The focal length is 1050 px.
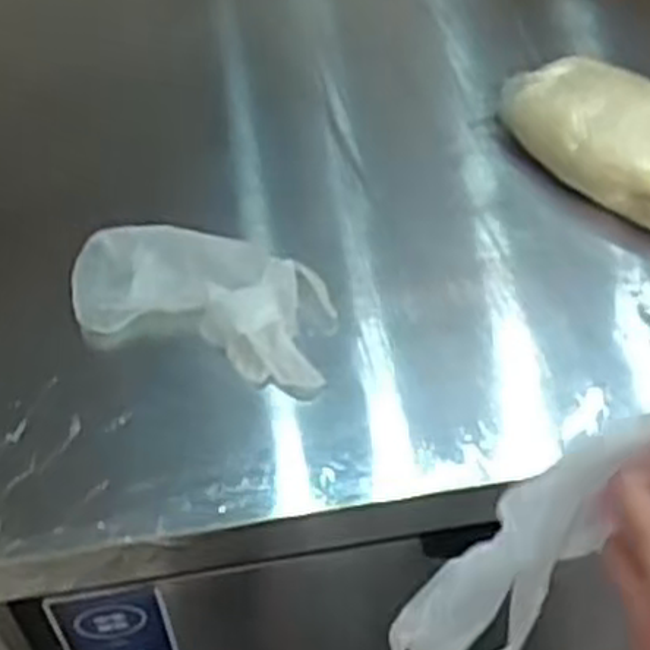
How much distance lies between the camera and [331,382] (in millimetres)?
661

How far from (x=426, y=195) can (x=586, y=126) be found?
12.3 cm

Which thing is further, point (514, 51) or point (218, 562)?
point (514, 51)

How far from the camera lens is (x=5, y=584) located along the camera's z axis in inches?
22.96

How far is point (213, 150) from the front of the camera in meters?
1.60

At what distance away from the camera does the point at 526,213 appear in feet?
2.47

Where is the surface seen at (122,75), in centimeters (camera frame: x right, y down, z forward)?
(-27.3, -33.5, 142.2)

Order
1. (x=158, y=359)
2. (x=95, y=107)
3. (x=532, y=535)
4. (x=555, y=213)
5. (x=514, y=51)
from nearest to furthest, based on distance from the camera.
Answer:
(x=532, y=535) → (x=158, y=359) → (x=555, y=213) → (x=514, y=51) → (x=95, y=107)

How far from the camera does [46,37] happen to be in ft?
4.37

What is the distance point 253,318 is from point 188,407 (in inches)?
2.76

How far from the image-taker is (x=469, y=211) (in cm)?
75.7

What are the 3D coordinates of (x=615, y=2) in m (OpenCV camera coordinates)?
(0.288, -0.319, 1.053)

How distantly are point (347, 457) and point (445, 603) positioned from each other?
0.713 feet

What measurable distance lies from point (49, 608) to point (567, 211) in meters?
0.44

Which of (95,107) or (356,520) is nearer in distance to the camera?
(356,520)

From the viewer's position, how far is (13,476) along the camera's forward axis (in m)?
0.61

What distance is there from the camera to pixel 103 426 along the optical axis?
0.64m

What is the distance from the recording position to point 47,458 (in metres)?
0.62

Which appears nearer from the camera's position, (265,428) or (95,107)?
(265,428)

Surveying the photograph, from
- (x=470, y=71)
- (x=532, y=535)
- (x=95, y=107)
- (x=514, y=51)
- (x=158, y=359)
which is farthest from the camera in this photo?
(x=95, y=107)

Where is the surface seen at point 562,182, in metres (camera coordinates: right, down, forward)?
(0.173, -0.103, 0.768)

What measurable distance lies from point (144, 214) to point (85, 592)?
1157 mm

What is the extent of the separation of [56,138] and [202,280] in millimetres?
916
